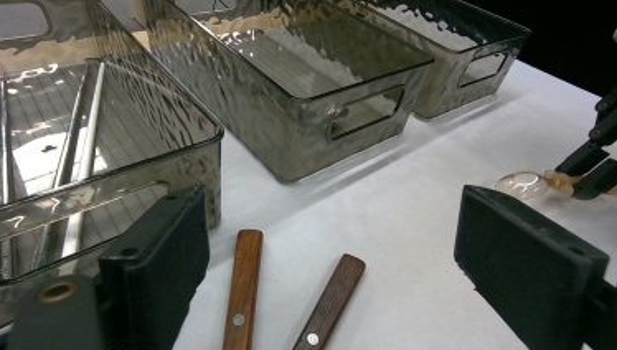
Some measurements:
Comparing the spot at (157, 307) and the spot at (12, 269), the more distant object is the spot at (12, 269).
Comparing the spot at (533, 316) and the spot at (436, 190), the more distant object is the spot at (436, 190).
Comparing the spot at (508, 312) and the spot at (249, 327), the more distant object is the spot at (249, 327).
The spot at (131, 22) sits 38.8 cm from the camera.
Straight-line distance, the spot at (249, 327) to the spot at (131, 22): 35.7 cm.
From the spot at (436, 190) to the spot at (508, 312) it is 22.4 cm.
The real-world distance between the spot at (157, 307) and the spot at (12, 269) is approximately 17.8 cm.
